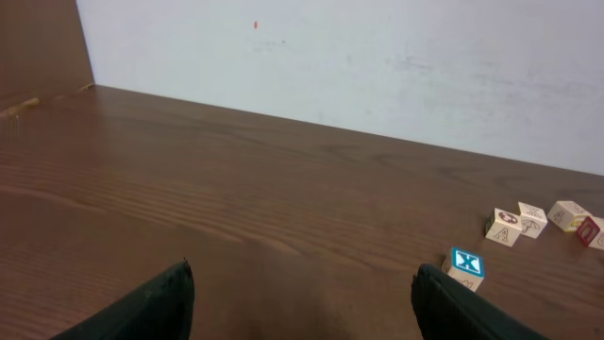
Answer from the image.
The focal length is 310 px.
Q1. Is the fingertip distance to the block @ 462,264 shorter than 30 cm?
A1. yep

